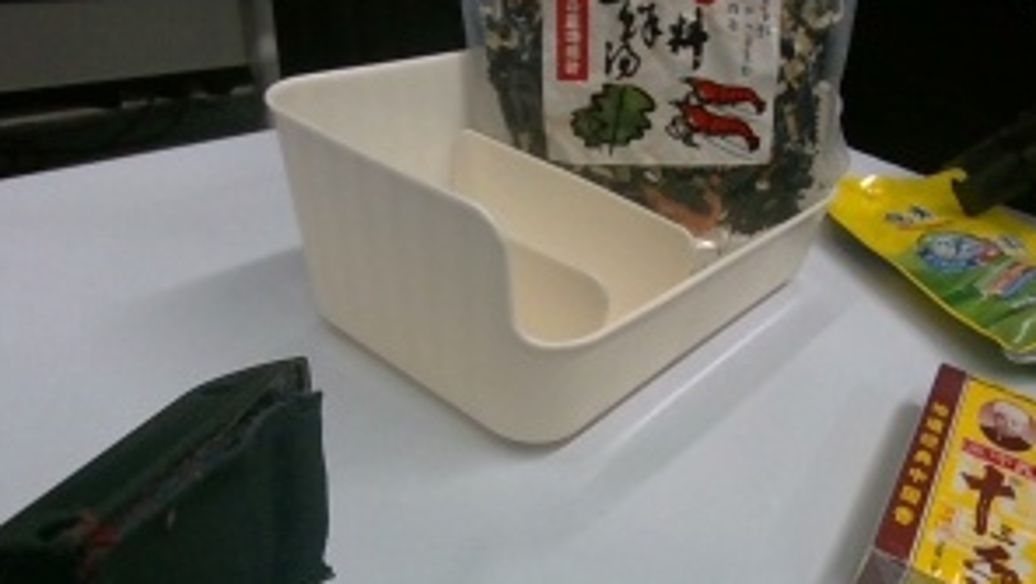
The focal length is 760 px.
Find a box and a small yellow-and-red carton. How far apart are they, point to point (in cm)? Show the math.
Box: pixel (505, 278), depth: about 21.6 cm
Small yellow-and-red carton: pixel (964, 578), depth: about 21.5 cm
Gap across the image: about 15.6 cm
Depth gap = 21.6 - 21.5 = 0.1 cm
Straight-line distance = sqrt(gap across the image^2 + depth gap^2) = sqrt(15.6^2 + 0.1^2) = 15.6 cm
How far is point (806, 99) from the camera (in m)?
0.329
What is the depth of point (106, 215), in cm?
35.4
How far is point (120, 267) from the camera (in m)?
0.321
